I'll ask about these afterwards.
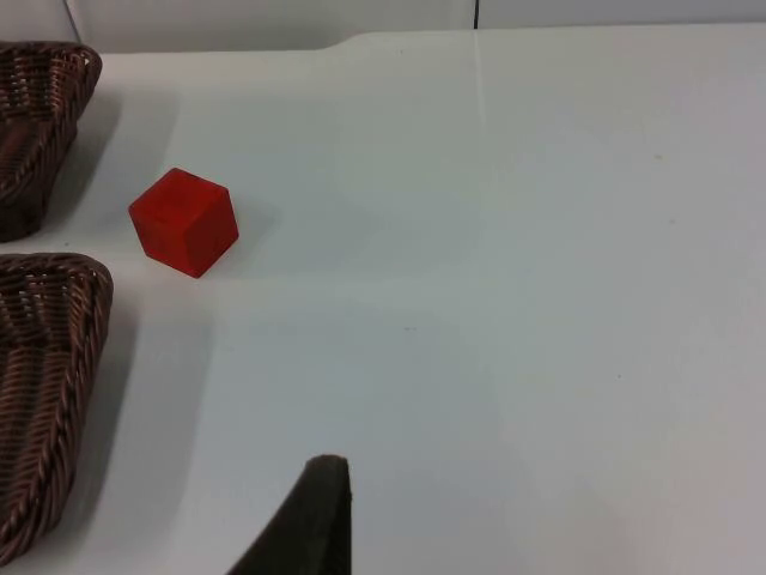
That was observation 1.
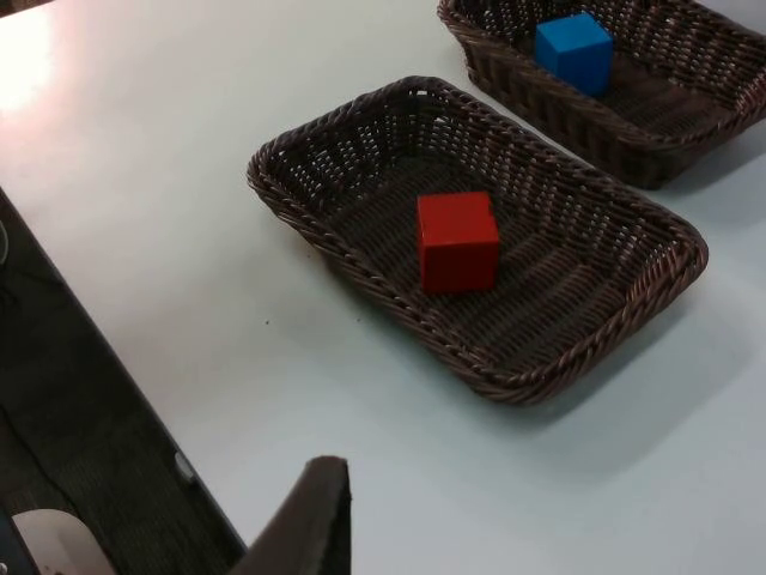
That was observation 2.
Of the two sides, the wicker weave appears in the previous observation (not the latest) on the left.
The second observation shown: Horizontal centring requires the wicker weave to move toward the left.
